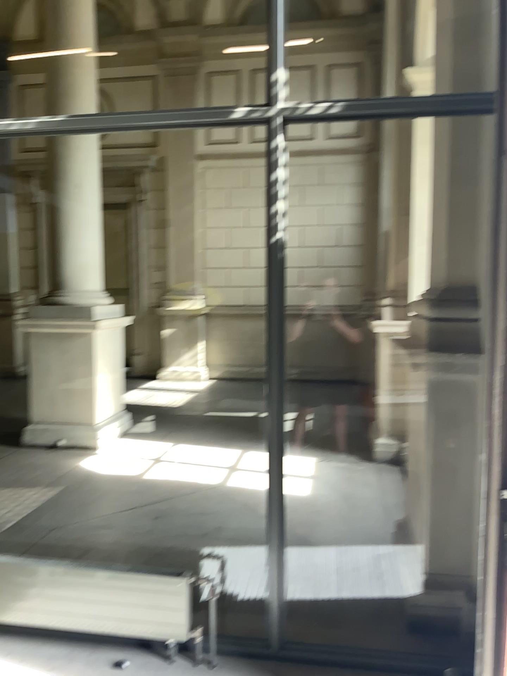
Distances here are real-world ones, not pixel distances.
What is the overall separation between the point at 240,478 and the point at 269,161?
305 cm

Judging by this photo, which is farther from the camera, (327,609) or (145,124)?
(327,609)

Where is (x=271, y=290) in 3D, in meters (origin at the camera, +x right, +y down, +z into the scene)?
(0.08, -0.17, 2.40)

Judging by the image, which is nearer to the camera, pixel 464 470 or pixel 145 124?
pixel 145 124

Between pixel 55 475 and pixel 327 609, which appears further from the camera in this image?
pixel 55 475

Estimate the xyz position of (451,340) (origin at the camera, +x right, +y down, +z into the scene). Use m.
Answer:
(0.94, 0.05, 2.65)

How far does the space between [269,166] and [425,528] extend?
5.99 feet

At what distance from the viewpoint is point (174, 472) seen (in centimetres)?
479

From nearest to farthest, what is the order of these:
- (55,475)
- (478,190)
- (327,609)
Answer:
(478,190) < (327,609) < (55,475)

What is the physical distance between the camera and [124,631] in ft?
8.18

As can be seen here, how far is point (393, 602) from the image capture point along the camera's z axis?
284 centimetres

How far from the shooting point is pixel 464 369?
2.57 metres

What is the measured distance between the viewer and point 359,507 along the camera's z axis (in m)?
4.09

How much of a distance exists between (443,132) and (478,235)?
0.78m

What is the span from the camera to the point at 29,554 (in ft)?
11.2

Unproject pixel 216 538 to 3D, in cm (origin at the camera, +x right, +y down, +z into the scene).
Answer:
(-23, 132, 356)

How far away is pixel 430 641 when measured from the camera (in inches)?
97.6

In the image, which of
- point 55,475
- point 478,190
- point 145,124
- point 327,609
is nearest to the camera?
point 145,124

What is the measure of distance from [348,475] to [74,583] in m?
2.89

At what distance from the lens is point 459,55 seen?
2.73 meters

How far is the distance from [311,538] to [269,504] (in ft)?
1.52

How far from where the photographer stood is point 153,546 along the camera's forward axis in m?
3.48

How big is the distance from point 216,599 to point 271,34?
2678mm
